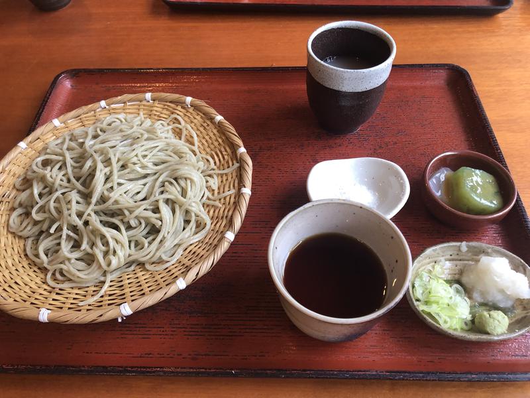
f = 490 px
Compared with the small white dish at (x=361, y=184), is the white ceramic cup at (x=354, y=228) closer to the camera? yes
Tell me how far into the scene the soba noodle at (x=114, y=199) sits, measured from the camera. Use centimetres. 36.4 cm
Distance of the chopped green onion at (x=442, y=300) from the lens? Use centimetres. 32.3 cm
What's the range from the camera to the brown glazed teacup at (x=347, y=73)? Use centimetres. 36.9 cm
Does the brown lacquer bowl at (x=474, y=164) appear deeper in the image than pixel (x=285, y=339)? yes
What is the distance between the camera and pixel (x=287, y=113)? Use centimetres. 45.4 cm
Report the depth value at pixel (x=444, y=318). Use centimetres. 31.8 cm
